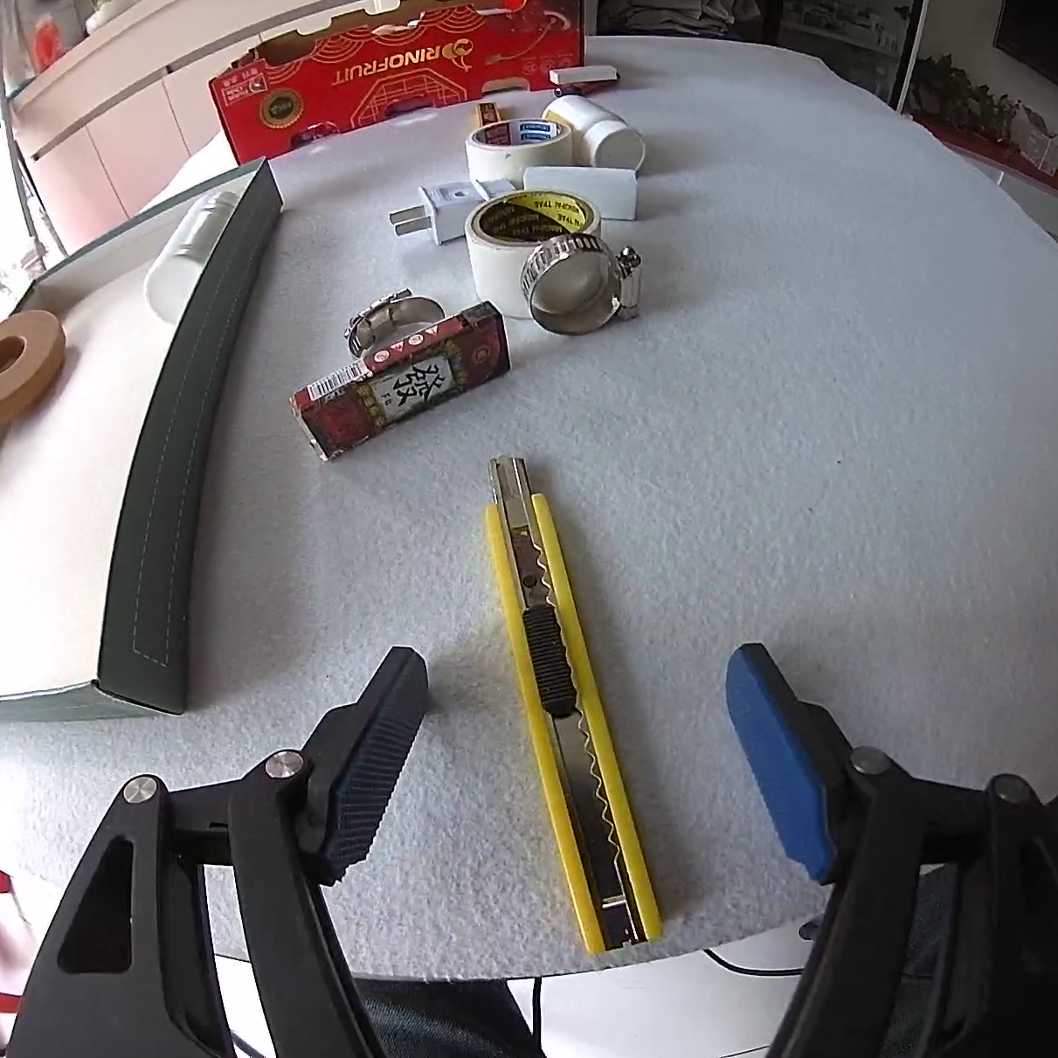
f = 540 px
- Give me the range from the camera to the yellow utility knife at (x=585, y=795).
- Roughly 10.8 cm.
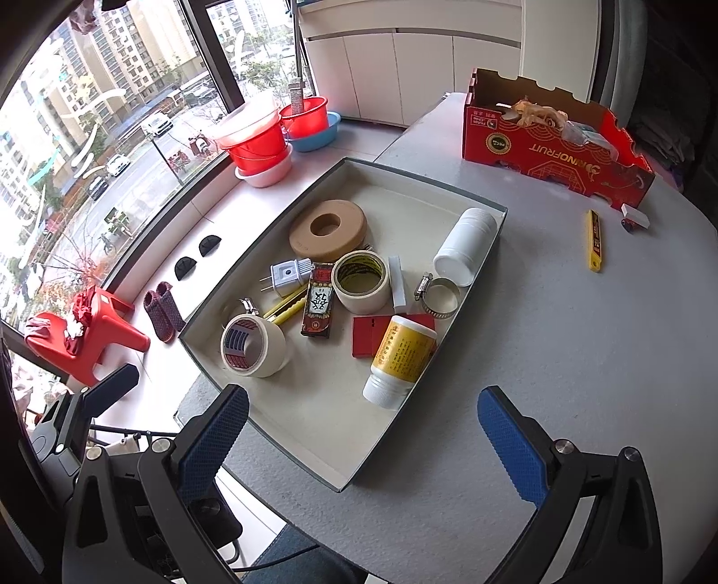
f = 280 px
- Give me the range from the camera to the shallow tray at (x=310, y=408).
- Roughly 21.4 cm.
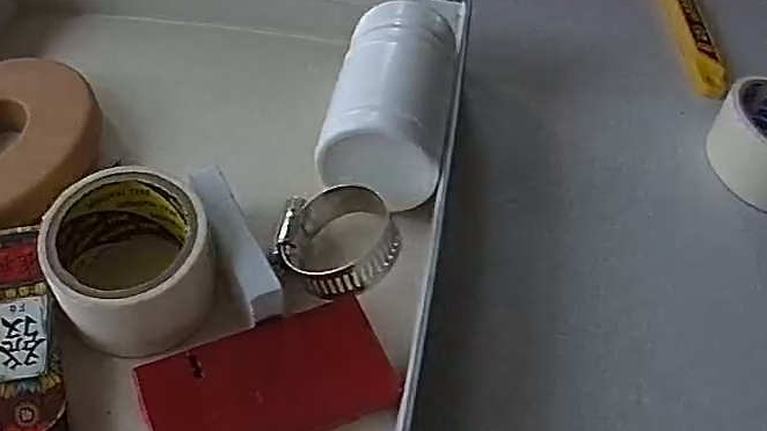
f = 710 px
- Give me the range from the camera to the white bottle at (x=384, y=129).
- Roughly 20.4 cm.
